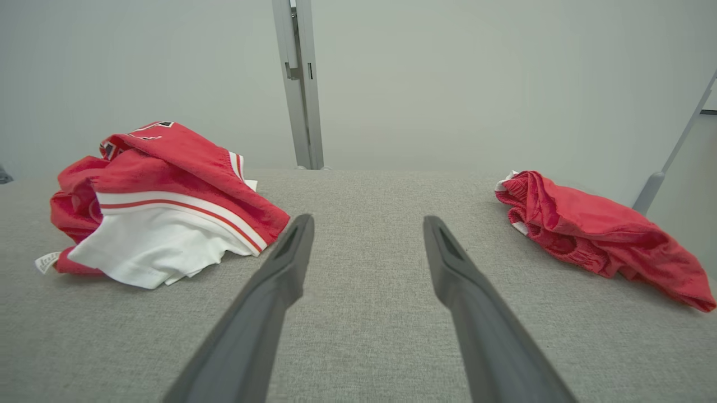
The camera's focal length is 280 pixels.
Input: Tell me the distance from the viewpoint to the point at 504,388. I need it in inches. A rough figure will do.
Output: 2 in
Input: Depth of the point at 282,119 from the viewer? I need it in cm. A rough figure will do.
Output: 70 cm
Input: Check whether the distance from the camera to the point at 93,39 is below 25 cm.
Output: no
